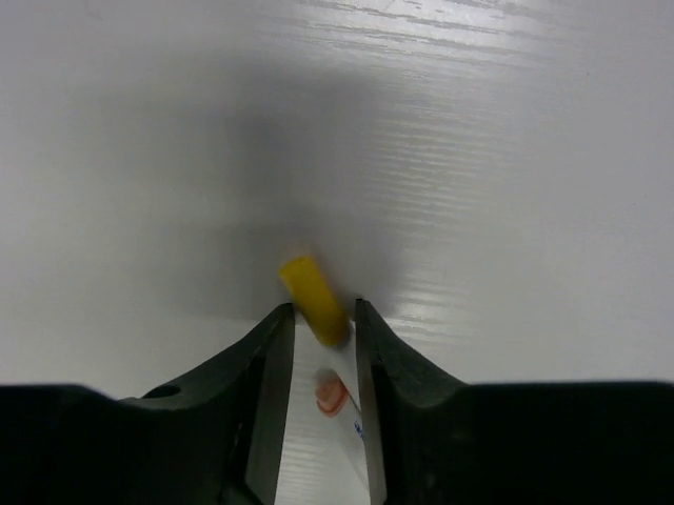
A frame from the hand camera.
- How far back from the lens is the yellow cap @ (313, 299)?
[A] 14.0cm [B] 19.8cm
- [A]
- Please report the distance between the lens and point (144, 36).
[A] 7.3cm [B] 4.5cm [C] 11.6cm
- [C]
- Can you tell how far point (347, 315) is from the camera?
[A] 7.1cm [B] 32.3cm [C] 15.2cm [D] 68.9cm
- [C]
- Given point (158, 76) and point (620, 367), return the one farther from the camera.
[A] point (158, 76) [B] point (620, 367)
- [B]
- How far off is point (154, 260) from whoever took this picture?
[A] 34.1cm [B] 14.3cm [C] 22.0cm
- [B]
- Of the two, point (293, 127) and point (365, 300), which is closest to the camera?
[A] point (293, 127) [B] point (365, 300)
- [A]
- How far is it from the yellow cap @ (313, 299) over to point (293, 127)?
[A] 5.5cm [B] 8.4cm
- [A]
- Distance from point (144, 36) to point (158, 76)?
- 1.1cm.
